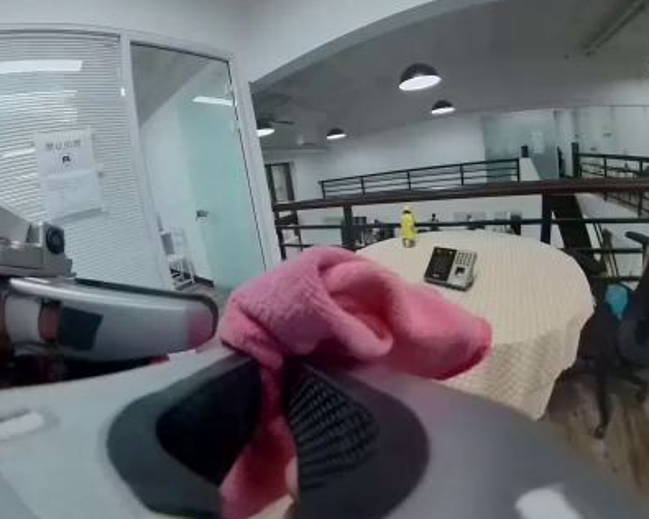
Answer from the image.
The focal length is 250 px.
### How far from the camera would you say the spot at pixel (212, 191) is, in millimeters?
2420 millimeters

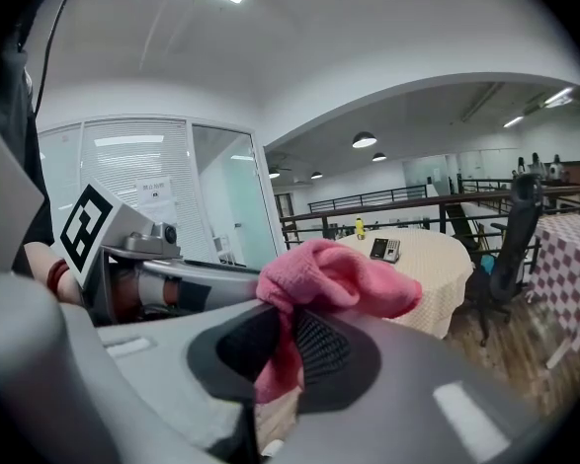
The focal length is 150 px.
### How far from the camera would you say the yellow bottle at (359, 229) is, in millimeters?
1259 millimeters

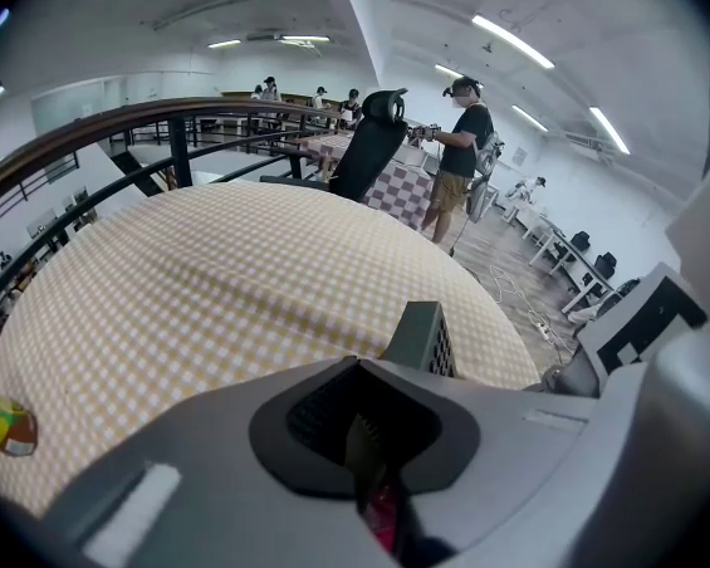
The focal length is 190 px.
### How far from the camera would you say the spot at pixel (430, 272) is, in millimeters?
373 millimeters

